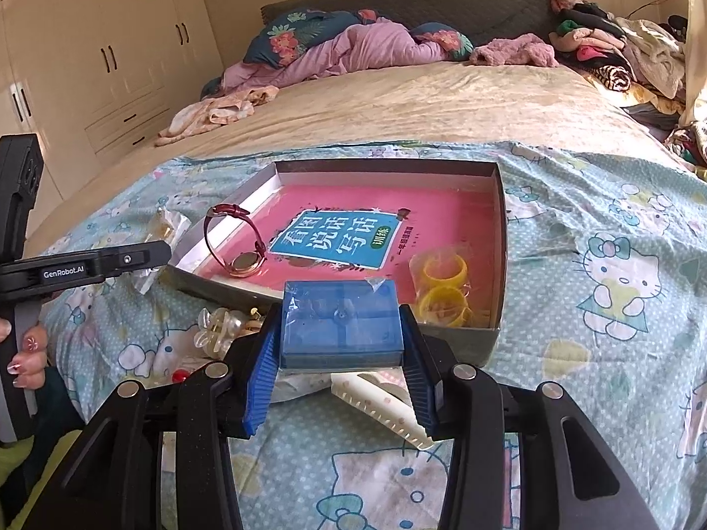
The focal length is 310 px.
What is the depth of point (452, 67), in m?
1.105
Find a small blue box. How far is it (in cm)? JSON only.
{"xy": [338, 326], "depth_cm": 9.9}
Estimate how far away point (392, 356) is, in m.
0.093
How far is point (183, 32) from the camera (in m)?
2.046
